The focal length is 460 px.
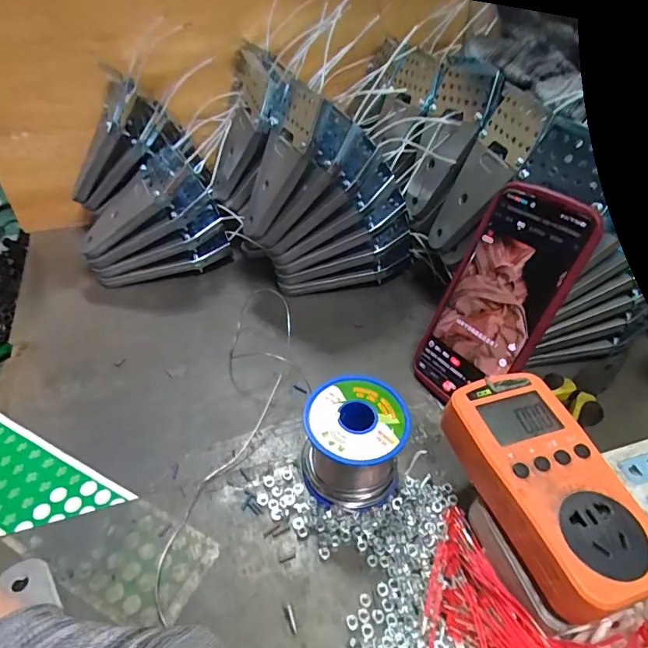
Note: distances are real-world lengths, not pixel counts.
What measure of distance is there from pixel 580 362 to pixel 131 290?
0.447 meters

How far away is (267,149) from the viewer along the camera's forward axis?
428 millimetres

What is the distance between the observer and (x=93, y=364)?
39.6 centimetres

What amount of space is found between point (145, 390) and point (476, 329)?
0.273 metres

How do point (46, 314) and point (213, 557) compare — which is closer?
point (213, 557)

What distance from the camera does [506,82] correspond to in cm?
40.2

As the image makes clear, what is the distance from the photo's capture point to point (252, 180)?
46.5 centimetres

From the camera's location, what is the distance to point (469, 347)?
1.184 ft

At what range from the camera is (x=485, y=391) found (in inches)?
11.24

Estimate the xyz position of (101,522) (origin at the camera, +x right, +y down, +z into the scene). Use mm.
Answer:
(-143, 127, 293)

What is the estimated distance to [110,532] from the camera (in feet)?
0.946

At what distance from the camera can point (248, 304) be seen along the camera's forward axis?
45.9cm

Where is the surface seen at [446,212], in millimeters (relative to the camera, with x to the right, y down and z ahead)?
(114, -104, 426)

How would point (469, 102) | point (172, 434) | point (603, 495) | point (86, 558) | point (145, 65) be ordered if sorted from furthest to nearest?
point (145, 65) → point (469, 102) → point (172, 434) → point (86, 558) → point (603, 495)

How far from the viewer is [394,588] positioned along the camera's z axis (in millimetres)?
268

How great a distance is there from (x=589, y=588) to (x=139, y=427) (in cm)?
30.4

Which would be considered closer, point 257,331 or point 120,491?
point 120,491

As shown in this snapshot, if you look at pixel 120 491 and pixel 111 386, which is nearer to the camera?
pixel 120 491

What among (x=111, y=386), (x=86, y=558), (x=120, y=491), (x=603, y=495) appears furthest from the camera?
(x=111, y=386)

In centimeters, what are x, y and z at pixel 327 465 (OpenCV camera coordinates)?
(0.2, 9.5, 30.8)

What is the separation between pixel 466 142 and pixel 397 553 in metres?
0.349

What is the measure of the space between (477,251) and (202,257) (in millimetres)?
278

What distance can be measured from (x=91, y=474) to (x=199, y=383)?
0.103m
